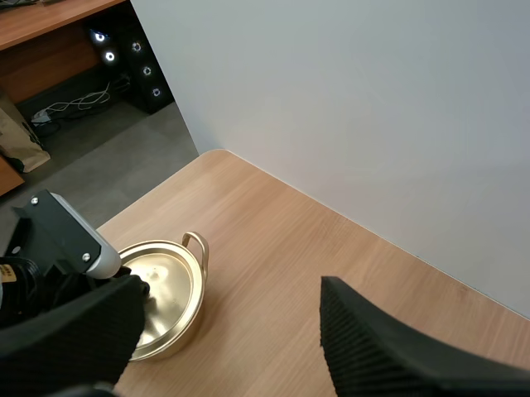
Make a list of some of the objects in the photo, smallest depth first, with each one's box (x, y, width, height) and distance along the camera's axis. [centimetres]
- gold metal pot: [120, 232, 89, 129]; 43.5 cm
- wooden desk: [99, 151, 431, 246]; 53.7 cm
- wooden desk: [0, 156, 24, 40]; 191.8 cm
- black computer tower: [84, 7, 90, 106]; 200.6 cm
- brown paper bag: [0, 91, 50, 82]; 207.4 cm
- white cable: [41, 82, 69, 31]; 263.1 cm

